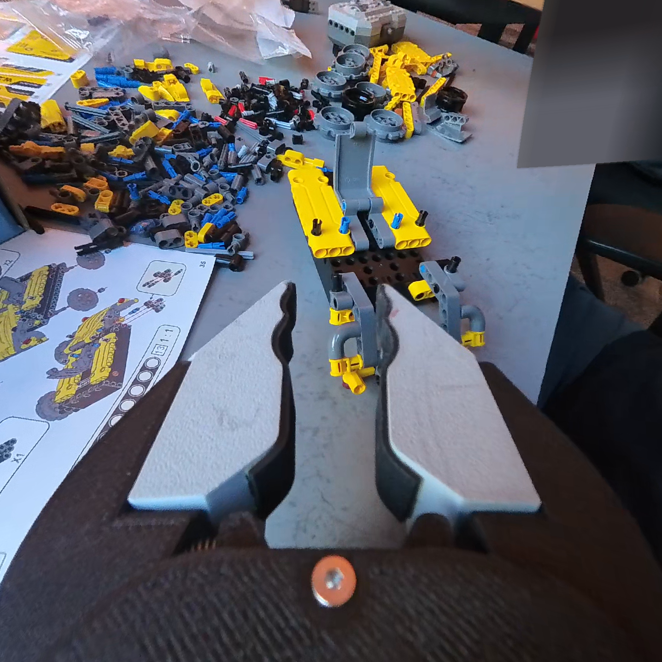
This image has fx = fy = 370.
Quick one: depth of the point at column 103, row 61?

approx. 0.335 metres

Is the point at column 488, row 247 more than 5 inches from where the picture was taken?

yes

